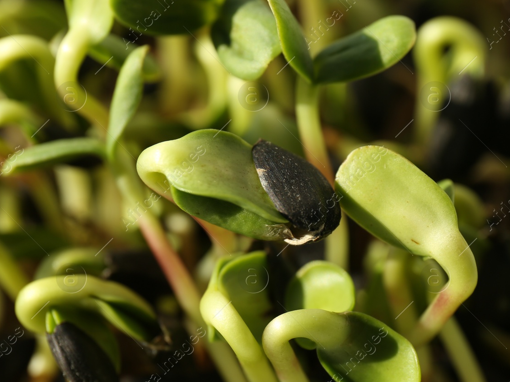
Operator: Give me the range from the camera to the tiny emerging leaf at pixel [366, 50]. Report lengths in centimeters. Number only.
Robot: 7.5
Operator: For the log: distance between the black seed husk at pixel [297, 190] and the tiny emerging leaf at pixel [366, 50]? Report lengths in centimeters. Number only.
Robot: 1.6
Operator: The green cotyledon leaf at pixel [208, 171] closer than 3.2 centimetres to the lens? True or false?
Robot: false
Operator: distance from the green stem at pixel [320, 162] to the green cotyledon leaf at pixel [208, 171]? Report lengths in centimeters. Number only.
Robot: 1.7
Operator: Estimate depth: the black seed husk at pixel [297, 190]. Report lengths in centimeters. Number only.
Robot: 6.7
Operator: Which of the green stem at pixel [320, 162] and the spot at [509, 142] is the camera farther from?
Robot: spot at [509, 142]
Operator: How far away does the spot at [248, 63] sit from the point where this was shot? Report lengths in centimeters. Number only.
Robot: 7.3
